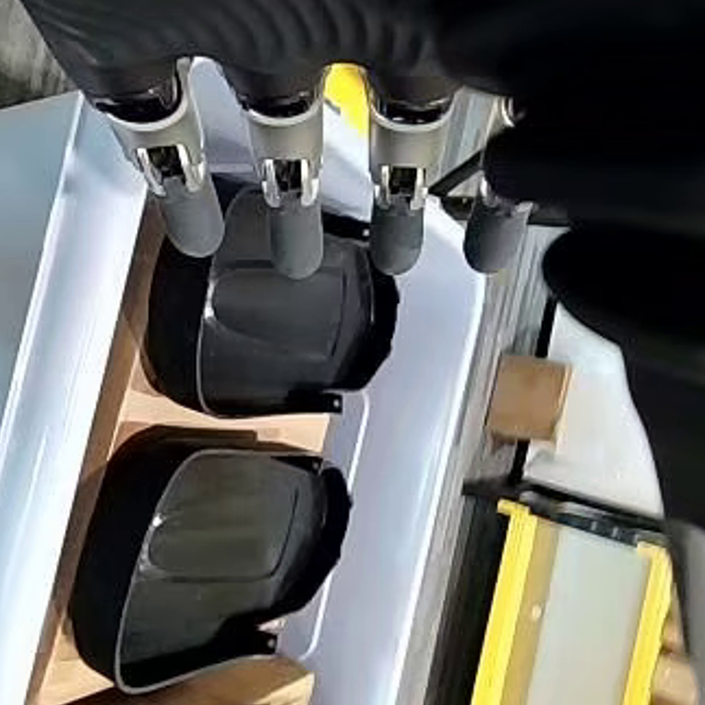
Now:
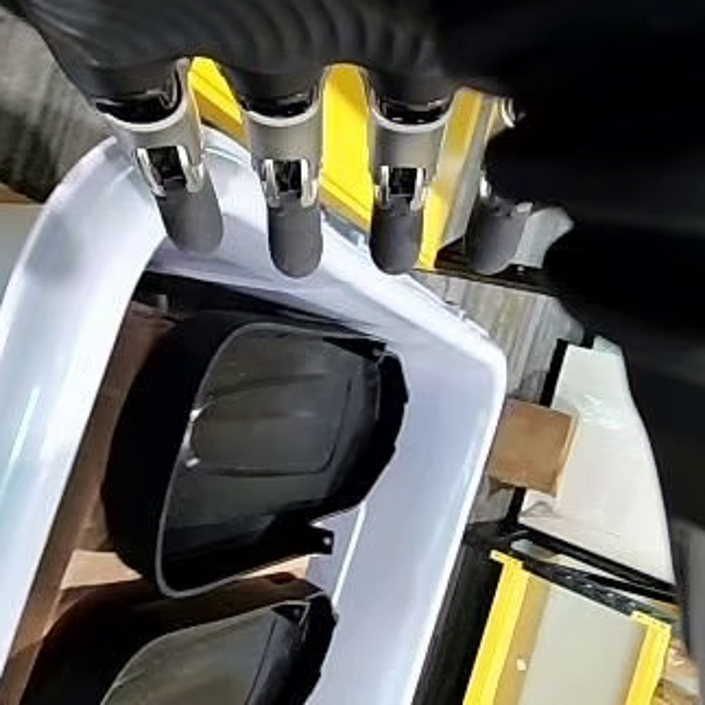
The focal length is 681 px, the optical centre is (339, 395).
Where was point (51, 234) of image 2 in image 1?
hidden
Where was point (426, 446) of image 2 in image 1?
[420, 344]
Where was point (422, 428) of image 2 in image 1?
[415, 329]
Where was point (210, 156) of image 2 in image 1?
hidden
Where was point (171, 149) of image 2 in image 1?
on the gripper
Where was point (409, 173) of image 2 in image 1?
on the gripper
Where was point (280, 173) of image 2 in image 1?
on the gripper
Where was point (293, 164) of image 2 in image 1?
on the gripper
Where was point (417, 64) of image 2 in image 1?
on the gripper
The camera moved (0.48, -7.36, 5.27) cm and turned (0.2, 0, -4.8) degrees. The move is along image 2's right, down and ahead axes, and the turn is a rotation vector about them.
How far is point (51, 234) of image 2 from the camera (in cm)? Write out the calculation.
Match in image 1: hidden, so can't triangulate
Depth ≈ 17.6 cm
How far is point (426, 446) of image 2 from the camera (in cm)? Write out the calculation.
Match in image 1: (420, 344)
Lens distortion: small
With the camera's turn undone = (420, 344) rotated by (-0.2, 0, 4.8) degrees = (424, 353)
Disparity in y = 353 − 446 = -93 px
Pixels from centre = 353 − 395 = -42 px
Depth = (focal length × move down − pixels from centre × move ahead) ÷ disparity = (681 × (-7.36) − (-42) × 5.27) ÷ (-93) = (-5012.16 − (-221.34)) ÷ (-93) = -4790.82 ÷ (-93) = 51.5 cm
